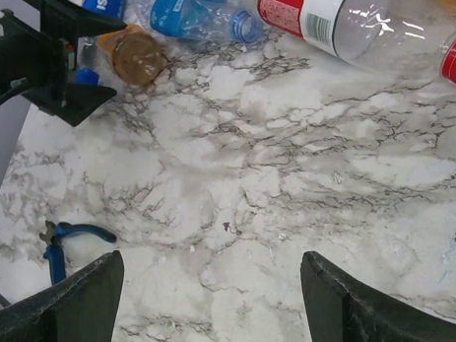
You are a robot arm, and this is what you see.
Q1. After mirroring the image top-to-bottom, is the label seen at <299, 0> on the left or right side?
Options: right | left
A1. right

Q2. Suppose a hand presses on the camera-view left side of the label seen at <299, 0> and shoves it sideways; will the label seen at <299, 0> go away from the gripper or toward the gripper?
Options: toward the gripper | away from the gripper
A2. away from the gripper

